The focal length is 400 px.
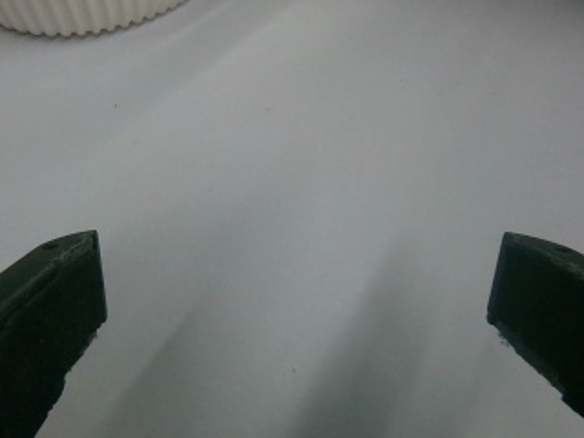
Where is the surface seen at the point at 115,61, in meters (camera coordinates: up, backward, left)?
(0.077, -0.186, 0.086)

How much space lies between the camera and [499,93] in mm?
211

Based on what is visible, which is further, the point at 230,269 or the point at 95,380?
the point at 230,269

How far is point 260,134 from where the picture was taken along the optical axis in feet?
0.567

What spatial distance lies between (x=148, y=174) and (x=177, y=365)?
7.5 centimetres

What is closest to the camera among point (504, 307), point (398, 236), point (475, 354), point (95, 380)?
point (504, 307)

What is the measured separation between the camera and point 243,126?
0.570 ft

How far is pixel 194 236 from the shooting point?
141mm

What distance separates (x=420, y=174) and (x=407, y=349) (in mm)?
76

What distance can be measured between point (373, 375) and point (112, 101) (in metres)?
0.154

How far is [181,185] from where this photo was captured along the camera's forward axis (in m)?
0.152

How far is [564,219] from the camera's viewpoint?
17.0 centimetres

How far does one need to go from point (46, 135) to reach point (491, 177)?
0.622 ft

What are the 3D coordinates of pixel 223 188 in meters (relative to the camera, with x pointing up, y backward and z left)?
(0.012, -0.154, 0.027)

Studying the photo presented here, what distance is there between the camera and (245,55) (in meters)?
0.202

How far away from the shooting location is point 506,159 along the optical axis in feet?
0.606

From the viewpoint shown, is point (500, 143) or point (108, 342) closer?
point (108, 342)
